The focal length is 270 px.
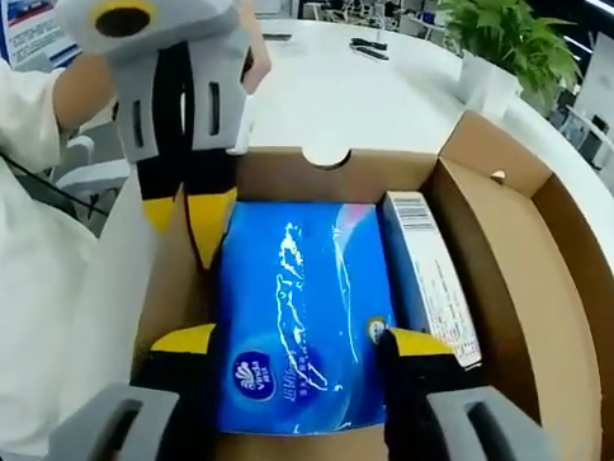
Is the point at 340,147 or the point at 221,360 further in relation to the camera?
the point at 340,147

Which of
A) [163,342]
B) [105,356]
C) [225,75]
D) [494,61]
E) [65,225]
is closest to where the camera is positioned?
[163,342]

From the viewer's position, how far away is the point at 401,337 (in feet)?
0.321

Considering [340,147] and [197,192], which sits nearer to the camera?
[197,192]

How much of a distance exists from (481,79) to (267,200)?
559 mm

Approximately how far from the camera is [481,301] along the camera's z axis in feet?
0.371

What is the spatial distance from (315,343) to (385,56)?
30.99 inches

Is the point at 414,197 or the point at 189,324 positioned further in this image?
the point at 414,197

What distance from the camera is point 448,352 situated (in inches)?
3.27

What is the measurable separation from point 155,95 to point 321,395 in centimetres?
15.9

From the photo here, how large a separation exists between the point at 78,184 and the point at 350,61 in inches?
26.32

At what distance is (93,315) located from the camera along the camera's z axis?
5.99 inches

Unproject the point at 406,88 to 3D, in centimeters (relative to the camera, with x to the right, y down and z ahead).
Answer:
(22.0, -30.2, 49.1)

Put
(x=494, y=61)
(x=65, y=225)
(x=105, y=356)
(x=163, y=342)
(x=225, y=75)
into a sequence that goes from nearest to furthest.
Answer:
(x=163, y=342), (x=225, y=75), (x=105, y=356), (x=65, y=225), (x=494, y=61)

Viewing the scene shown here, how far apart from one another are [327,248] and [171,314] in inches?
3.37

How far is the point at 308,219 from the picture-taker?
15.5 cm

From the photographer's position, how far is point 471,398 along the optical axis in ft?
0.174

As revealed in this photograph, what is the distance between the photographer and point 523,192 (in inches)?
7.45

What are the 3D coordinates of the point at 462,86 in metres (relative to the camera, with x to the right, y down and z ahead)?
(0.376, -0.330, 0.489)

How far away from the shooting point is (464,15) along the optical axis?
0.349 meters

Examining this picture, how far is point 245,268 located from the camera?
130 millimetres

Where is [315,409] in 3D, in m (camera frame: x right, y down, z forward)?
(0.004, 0.071, 0.089)

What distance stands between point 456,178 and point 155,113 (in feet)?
0.570
